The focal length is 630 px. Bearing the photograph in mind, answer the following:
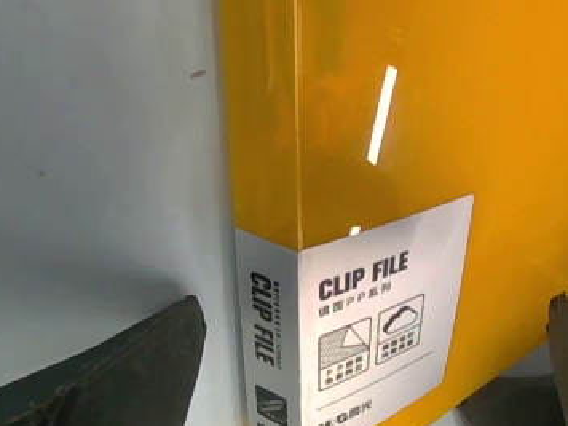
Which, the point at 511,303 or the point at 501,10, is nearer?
the point at 501,10

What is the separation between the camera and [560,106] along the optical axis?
178mm

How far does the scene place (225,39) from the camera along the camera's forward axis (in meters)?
0.129

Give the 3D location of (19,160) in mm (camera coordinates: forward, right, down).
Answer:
(124, -48, -10)

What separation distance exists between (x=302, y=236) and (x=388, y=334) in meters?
0.051

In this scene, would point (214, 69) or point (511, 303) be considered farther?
point (511, 303)

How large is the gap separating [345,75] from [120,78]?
0.044 metres

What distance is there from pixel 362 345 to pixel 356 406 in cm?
2.2

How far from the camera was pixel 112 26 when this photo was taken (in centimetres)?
12.1

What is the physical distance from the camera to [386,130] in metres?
0.140

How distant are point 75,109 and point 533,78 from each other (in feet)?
0.379

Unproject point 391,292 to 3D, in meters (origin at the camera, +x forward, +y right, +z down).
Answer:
(0.164, 0.029, 0.021)

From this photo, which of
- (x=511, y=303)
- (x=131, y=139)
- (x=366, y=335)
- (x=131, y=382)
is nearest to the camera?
(x=131, y=382)

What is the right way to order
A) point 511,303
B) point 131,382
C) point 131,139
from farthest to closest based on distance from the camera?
point 511,303
point 131,139
point 131,382

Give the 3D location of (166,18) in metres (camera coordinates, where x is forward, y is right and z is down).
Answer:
(0.125, -0.022, -0.037)

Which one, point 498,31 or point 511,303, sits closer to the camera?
point 498,31

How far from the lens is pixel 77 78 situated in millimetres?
122

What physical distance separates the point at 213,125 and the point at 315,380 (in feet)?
0.227

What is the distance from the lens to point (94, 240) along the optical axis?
13.8 cm

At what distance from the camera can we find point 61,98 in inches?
4.83

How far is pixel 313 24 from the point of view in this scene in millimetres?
120

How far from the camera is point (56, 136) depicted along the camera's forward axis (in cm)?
12.5

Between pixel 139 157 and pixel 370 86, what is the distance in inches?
1.98
